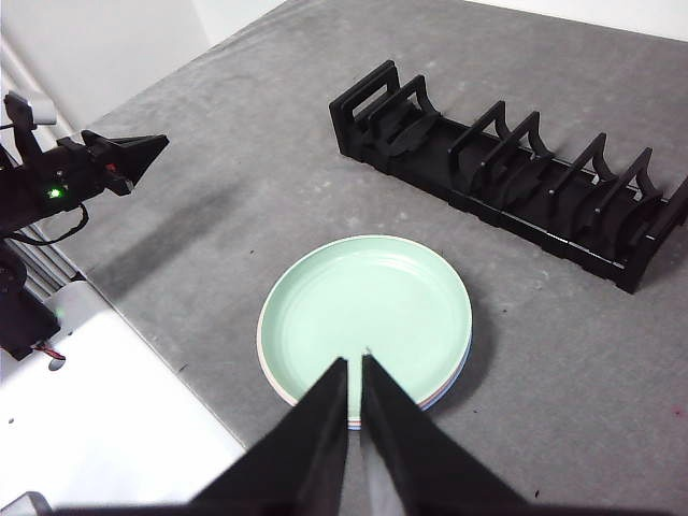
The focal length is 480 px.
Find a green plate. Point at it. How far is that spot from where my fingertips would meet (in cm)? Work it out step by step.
Where the fingertips would meet: at (356, 372), depth: about 12.3 cm
Green plate: at (383, 296), depth: about 49.3 cm
Forward = object depth - fingertip depth = 49.3 - 12.3 = 37.0 cm
Right of the fingertips: about 3.0 cm
Down from the fingertips: about 1.1 cm
Total distance = sqrt(forward^2 + right^2 + down^2) = sqrt(37.0^2 + 3.0^2 + 1.1^2) = 37.1 cm
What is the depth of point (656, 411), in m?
0.391
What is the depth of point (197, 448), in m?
0.444
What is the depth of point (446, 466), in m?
0.074
